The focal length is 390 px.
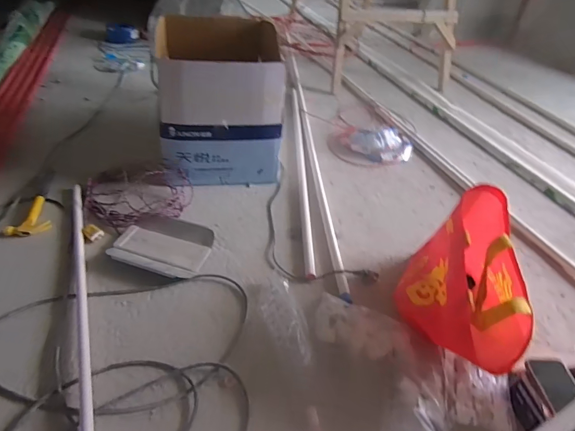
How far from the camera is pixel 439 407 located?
2.461ft

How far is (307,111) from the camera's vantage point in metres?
1.762

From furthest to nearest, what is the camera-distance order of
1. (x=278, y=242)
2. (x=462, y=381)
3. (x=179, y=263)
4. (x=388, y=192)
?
(x=388, y=192) > (x=278, y=242) > (x=179, y=263) > (x=462, y=381)

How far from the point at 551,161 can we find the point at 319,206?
3.354 feet

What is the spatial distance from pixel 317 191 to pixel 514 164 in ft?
2.699

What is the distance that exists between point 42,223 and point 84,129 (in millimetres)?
599

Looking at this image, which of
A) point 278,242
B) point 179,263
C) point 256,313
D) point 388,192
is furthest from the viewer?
point 388,192

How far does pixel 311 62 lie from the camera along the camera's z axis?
7.324 feet

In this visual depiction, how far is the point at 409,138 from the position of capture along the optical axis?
1.609 meters

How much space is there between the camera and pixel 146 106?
1.728 metres

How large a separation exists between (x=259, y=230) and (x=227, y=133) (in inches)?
11.91

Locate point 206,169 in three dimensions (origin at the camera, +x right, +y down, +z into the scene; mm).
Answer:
(-253, -145, 1216)

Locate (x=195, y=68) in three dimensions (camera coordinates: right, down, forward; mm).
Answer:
(-238, -381, 998)

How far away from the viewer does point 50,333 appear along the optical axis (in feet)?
2.705

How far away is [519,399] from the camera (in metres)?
0.772

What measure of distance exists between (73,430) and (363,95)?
1.659 m

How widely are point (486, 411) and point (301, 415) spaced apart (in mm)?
339

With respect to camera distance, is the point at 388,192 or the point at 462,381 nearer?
the point at 462,381

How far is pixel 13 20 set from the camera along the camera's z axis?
78.59 inches

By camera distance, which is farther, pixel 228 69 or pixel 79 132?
pixel 79 132

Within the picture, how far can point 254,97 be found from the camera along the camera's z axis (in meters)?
1.073

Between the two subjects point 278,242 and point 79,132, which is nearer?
point 278,242

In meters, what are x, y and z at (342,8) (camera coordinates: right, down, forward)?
(0.261, -0.976, 1.815)
